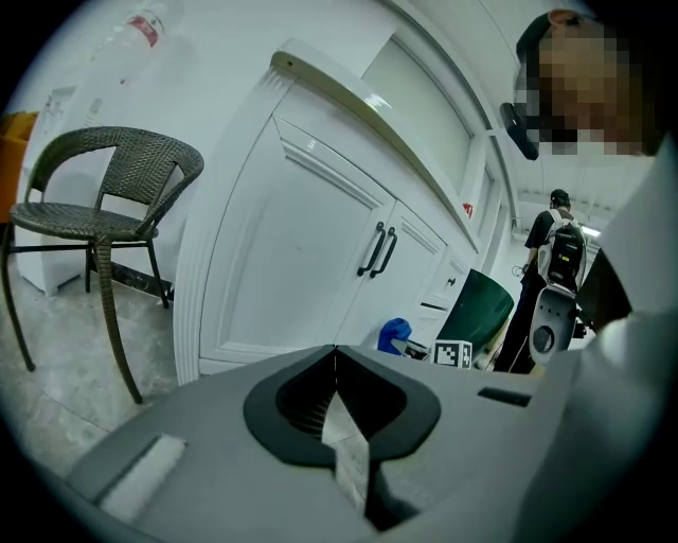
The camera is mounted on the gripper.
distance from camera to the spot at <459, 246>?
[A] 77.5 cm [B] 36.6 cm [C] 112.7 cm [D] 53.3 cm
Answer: [D] 53.3 cm
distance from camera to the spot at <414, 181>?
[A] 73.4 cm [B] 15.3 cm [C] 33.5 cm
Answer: [C] 33.5 cm
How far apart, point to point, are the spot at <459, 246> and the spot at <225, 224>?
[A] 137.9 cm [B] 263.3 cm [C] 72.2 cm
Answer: [C] 72.2 cm
